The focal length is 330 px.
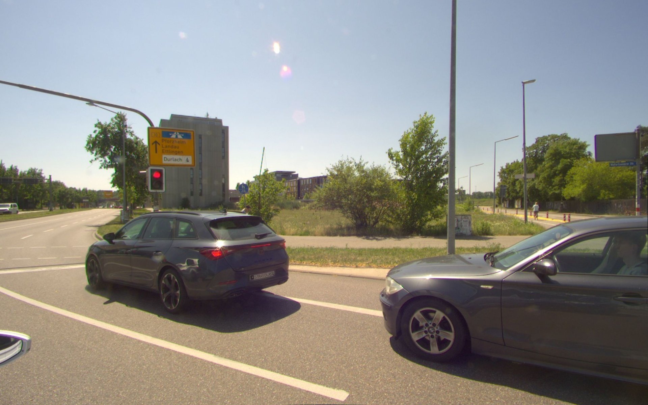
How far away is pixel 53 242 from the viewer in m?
15.5

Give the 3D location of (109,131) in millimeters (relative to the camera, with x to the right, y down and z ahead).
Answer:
(-21177, -7342, 32711)

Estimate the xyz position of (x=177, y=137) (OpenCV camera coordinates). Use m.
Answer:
(-6.03, -2.80, 13.61)

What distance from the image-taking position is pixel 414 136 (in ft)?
57.2

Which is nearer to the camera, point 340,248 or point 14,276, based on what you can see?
point 14,276

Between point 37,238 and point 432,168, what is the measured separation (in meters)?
20.6

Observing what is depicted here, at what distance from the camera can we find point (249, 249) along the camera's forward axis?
4.72 meters

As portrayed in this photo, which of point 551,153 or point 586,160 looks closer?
point 586,160

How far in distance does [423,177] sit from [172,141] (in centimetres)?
1171

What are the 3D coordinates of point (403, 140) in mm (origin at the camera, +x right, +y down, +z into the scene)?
(4127, -3395, 17223)

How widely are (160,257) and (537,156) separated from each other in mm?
81263

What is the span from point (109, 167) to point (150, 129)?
908 inches

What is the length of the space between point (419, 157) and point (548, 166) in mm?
53230

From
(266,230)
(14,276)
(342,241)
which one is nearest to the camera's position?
(266,230)

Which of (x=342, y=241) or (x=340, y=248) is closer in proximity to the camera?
(x=340, y=248)

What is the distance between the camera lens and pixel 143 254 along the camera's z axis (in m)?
5.21

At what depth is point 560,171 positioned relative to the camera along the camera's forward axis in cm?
5623

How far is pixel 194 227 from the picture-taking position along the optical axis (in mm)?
4818

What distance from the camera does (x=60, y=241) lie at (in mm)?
15619

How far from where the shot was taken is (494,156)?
37630 mm

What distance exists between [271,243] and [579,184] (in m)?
59.2

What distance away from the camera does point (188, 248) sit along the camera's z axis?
4.65m

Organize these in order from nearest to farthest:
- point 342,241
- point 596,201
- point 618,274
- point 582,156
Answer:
point 618,274 → point 342,241 → point 596,201 → point 582,156
